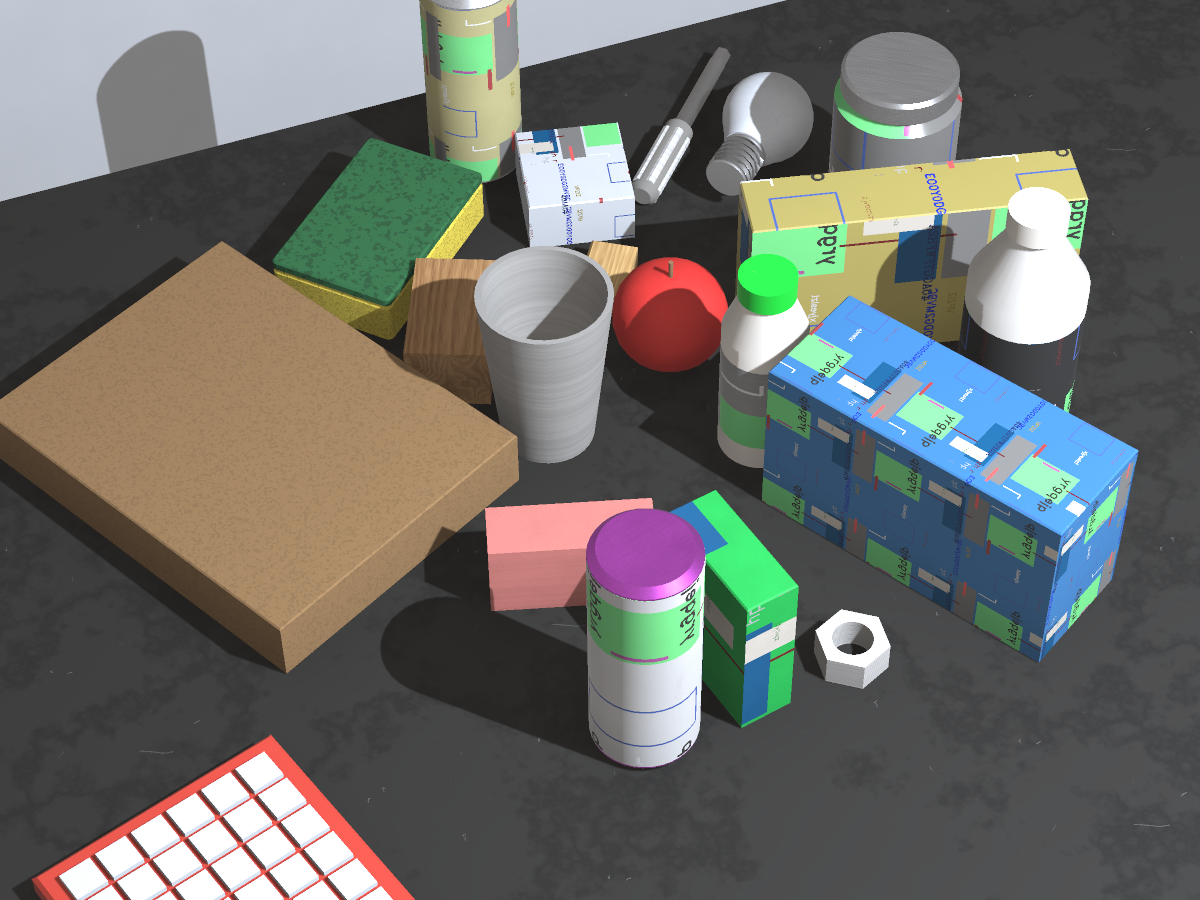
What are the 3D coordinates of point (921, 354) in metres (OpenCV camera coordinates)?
(0.157, -0.047, 1.368)

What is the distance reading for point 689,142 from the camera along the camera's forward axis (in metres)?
1.60

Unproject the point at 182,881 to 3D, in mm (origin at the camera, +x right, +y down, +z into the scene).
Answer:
(-189, 195, 1265)

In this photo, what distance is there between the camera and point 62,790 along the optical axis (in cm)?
131.6

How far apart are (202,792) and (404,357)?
275 millimetres

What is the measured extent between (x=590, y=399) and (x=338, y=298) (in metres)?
0.17

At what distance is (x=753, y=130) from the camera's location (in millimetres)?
1564

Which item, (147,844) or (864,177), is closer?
(147,844)

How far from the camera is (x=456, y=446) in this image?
1.41 meters

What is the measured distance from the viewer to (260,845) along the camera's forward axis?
4.181 feet

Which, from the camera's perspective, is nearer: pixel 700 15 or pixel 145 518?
pixel 145 518

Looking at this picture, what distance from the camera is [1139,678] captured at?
1.36m

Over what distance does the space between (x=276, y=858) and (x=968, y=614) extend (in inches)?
14.18

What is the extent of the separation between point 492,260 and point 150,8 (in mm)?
449

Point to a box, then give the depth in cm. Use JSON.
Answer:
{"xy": [945, 476], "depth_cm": 132.0}

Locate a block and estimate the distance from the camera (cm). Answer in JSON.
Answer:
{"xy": [448, 327], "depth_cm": 146.7}

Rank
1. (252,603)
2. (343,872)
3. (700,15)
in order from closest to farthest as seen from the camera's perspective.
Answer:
(343,872), (252,603), (700,15)

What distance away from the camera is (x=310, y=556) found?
1.37m

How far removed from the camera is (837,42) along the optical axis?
1677 mm
